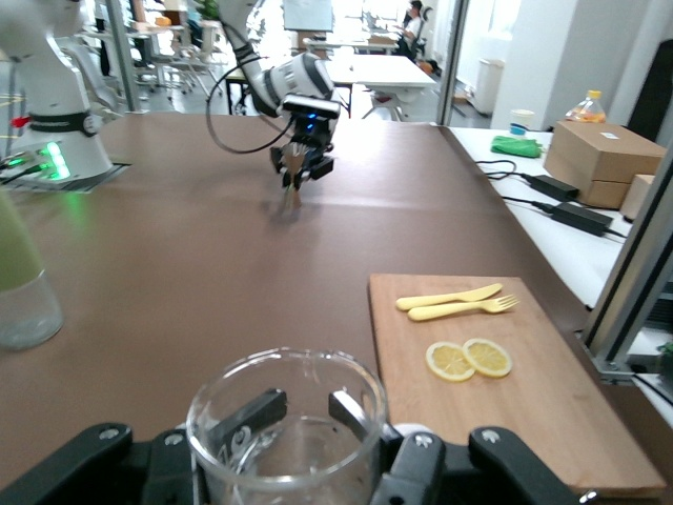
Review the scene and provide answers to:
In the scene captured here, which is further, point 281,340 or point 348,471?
point 281,340

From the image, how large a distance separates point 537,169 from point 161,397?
110.9cm

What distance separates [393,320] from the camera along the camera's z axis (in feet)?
1.749

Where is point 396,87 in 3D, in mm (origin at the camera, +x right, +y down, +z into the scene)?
(354, -1018, 2481)

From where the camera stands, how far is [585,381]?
0.457 meters

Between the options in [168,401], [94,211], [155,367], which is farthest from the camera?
[94,211]

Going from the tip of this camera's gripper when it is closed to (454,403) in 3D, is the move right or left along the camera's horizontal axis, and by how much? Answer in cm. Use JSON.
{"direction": "right", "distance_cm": 13.2}

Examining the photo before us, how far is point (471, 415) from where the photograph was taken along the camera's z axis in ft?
1.355

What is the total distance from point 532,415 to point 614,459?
75mm

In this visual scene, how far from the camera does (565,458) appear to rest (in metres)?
0.377

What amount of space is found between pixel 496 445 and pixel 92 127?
106.2 centimetres

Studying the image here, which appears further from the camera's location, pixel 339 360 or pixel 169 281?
pixel 169 281

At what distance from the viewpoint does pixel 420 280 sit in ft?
2.018

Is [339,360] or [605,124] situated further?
[605,124]

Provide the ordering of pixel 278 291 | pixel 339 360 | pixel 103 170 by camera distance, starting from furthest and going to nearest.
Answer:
1. pixel 103 170
2. pixel 278 291
3. pixel 339 360

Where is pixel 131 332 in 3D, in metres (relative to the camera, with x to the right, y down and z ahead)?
(-0.267, 0.101, 0.522)

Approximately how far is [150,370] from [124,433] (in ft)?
1.331

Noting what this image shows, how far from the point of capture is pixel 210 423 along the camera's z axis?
12.3 centimetres

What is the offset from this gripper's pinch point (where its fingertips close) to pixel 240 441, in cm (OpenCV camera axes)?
(-1.8, -0.6, -4.7)

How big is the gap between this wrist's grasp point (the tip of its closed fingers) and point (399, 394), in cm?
29.2

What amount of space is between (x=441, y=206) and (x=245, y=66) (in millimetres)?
521

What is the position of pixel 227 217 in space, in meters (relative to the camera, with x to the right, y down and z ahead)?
(-0.222, -0.074, 0.812)

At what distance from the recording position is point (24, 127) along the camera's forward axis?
866 millimetres

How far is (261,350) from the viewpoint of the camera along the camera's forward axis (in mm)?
503

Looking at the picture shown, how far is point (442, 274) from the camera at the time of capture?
0.664m

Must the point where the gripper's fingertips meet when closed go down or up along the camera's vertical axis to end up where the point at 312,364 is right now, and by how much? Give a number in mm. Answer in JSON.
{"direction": "up", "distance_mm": 19}

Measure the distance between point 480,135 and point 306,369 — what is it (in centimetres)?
146.1
